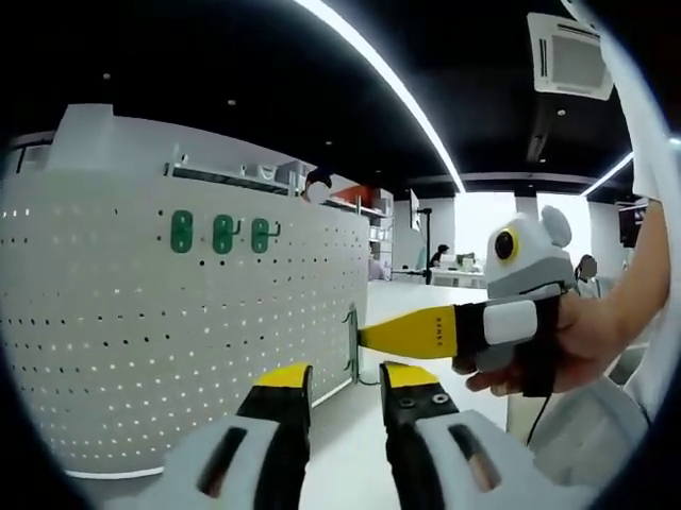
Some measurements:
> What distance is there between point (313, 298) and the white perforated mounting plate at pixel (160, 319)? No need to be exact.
About 23 cm
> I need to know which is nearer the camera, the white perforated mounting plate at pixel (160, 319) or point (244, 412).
Point (244, 412)
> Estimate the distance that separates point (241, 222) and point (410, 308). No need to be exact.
About 105 cm
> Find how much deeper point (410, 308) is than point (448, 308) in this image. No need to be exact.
About 104 cm
